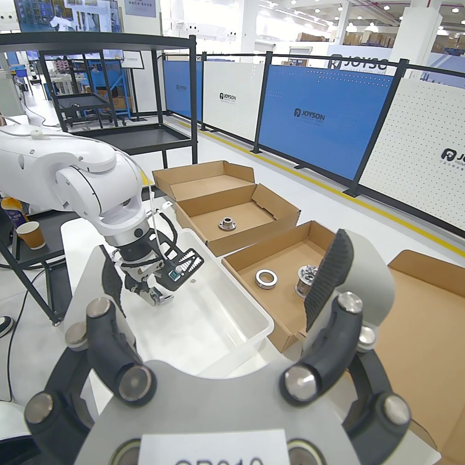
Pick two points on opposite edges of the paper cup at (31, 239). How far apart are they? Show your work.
True span ~ 10.9 cm
Edges: (25, 222), (35, 250)
Apparent span = sqrt((35 - 25)**2 + (250 - 222)**2) = 30 px
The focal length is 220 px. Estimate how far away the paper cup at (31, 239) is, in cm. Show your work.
Distance from the camera = focal length * true span / apparent span = 220 * 10.9 / 30 = 79.9 cm
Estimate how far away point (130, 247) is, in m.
0.360
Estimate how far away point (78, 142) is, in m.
0.288
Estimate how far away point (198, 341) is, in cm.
38.9
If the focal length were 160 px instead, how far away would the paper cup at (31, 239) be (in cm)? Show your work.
Distance from the camera = focal length * true span / apparent span = 160 * 10.9 / 30 = 58.1 cm
